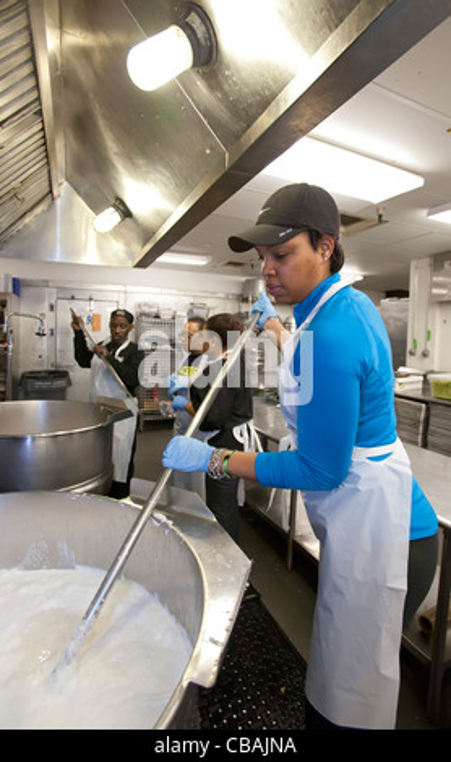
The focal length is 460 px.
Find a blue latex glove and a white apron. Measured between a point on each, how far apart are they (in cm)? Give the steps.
Blue latex glove: pixel (187, 454), depth ≈ 121.7 cm
White apron: pixel (357, 581), depth ≈ 109.7 cm
Offset across the image ≈ 49.9 cm
Depth offset = 121.7 − 109.7 = 12.0 cm
Total distance = √(offset across the image² + depth offset²) = √(49.9² + 12.0²) = 51.3 cm
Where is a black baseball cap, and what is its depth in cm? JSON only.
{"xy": [291, 218], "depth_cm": 100.0}
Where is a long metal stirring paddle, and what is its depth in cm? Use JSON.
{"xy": [146, 514], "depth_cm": 103.3}
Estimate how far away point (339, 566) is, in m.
1.108
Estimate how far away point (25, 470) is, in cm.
124.5
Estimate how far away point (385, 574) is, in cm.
109.4
